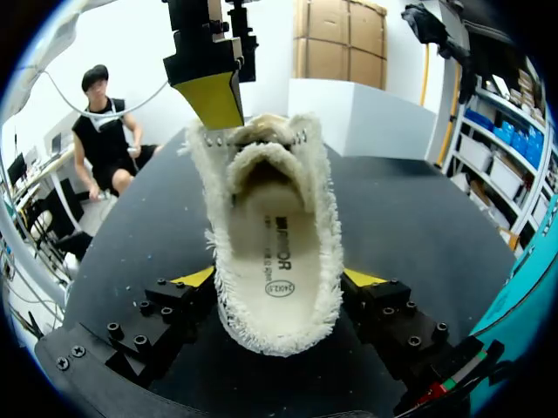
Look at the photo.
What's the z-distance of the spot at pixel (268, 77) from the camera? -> 117.9 centimeters
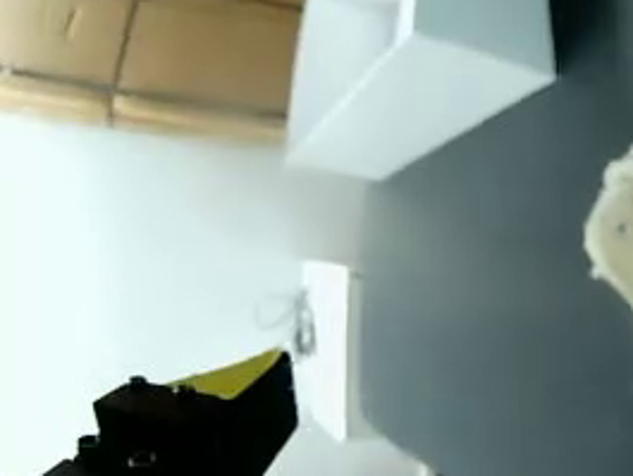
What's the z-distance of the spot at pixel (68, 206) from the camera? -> 142.5 centimeters
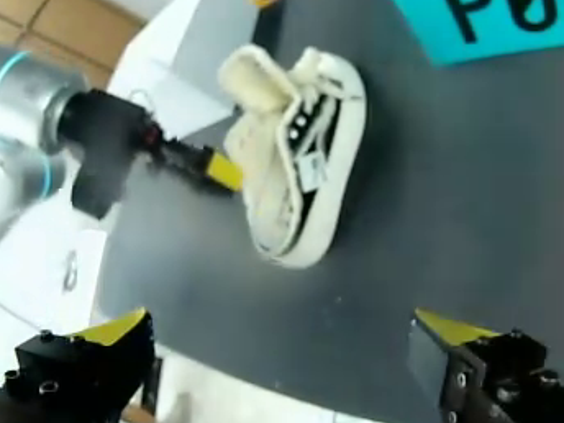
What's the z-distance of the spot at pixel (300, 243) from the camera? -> 34.0 centimeters
